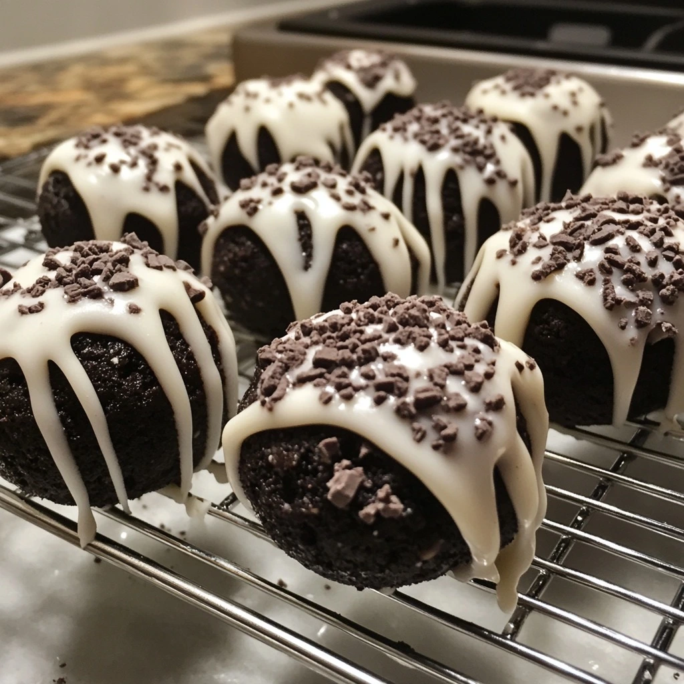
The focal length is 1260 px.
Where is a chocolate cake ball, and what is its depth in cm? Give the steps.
Position in the image: (395, 445)
Opposite edges: (242, 401), (543, 491)
Span in pixels = √((543 - 242)² + (491 - 401)²) = 314 px
True span ≈ 4.4 cm
Depth = focal length · true span / span in pixels = 1260 · 4.4 / 314 = 17.7 cm
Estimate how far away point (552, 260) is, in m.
0.207
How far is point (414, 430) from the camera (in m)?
0.170
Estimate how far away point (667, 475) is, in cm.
22.6
